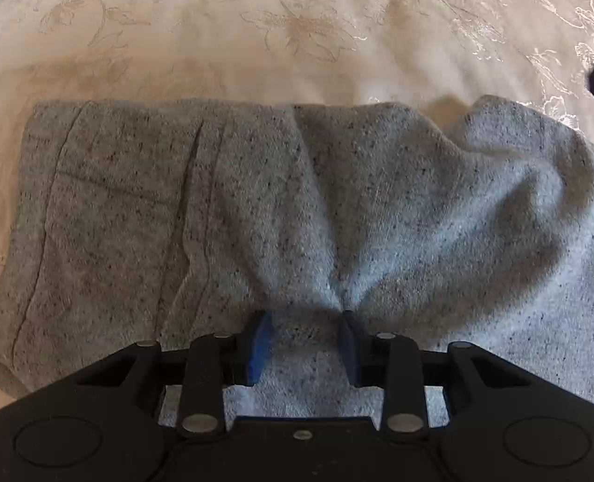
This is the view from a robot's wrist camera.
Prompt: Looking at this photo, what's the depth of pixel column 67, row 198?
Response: The camera is separated from pixel column 67, row 198 by 143 mm.

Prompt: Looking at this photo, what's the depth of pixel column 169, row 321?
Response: The camera is separated from pixel column 169, row 321 by 134 mm.

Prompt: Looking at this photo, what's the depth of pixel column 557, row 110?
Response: The camera is separated from pixel column 557, row 110 by 189 mm.

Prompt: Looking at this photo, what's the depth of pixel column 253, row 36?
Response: The camera is separated from pixel column 253, row 36 by 186 mm.

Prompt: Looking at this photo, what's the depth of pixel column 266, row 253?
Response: The camera is separated from pixel column 266, row 253 by 136 mm.

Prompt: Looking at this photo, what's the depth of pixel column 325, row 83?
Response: The camera is separated from pixel column 325, row 83 by 176 mm.

